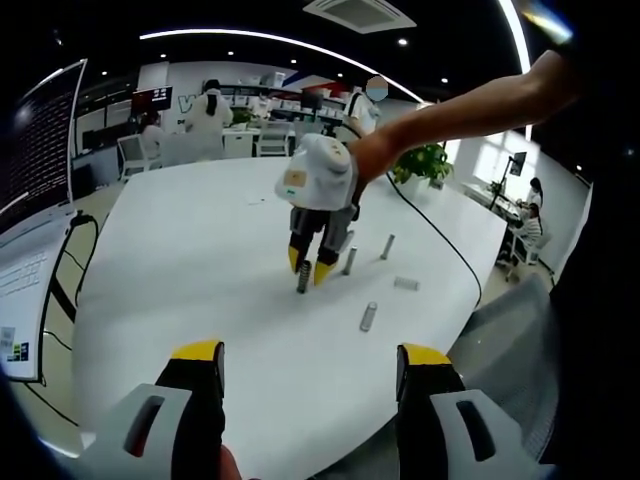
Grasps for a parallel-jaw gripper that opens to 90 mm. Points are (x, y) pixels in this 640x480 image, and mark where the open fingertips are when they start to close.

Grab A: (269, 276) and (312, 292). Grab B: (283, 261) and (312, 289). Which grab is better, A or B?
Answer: B

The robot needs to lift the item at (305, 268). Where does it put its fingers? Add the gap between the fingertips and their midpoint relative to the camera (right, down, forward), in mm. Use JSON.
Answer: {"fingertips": [[278, 269], [316, 281]], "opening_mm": 62, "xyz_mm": [-26, 38, 320]}

